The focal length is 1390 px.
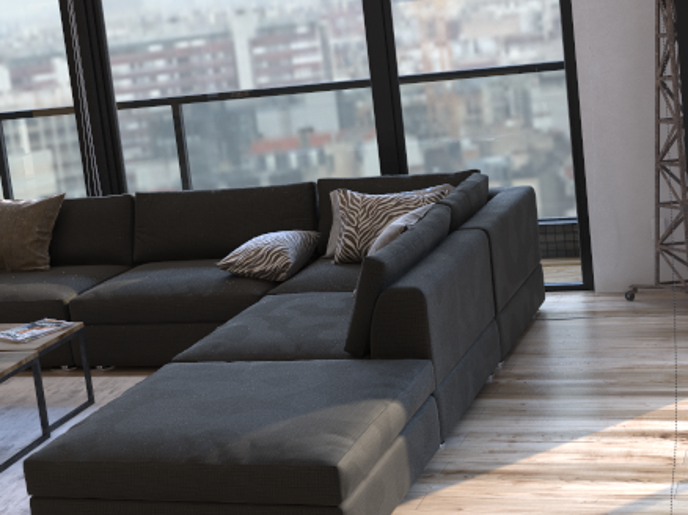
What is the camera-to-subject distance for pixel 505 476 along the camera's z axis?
177 inches

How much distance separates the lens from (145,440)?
403cm

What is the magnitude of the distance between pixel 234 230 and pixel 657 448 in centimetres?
266

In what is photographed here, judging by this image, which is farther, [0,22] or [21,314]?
[0,22]

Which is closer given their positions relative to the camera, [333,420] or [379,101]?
[333,420]

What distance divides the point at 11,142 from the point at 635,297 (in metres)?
3.47

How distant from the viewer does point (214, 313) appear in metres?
5.99

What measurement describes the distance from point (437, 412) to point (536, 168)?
2.35 metres

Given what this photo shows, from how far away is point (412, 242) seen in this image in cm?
498

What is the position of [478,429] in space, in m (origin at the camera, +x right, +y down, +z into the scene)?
(0.47, 0.61, 4.96)

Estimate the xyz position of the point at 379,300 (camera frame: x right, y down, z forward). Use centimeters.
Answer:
(12, 14, 470)

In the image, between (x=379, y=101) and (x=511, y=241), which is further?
(x=379, y=101)

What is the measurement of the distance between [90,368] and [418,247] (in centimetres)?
200

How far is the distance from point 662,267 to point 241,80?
2289mm

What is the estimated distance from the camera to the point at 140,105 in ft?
24.1

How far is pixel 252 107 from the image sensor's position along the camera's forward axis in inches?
281

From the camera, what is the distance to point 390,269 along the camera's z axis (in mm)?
4727

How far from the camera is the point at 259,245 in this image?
6.16 m

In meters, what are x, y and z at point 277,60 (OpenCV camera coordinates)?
(-0.34, -1.00, 7.04)

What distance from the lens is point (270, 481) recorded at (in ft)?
12.5

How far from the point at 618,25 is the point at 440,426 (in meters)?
2.51

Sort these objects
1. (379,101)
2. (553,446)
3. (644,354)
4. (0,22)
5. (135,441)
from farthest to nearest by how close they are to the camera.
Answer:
(0,22) → (379,101) → (644,354) → (553,446) → (135,441)

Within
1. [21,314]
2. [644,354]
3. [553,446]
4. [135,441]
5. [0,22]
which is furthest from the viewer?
[0,22]
